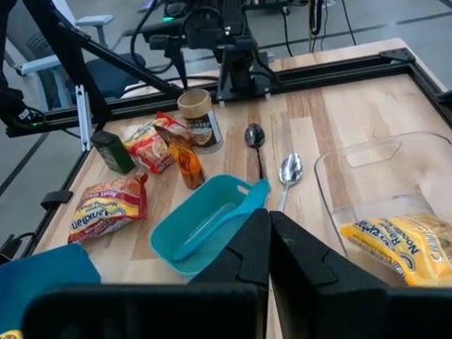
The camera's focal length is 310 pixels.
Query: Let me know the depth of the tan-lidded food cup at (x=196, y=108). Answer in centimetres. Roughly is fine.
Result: I'd estimate 54 cm.
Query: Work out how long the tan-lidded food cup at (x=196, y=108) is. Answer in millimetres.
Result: Around 121 mm, longest side.
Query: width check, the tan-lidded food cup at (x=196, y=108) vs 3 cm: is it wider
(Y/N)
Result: Y.
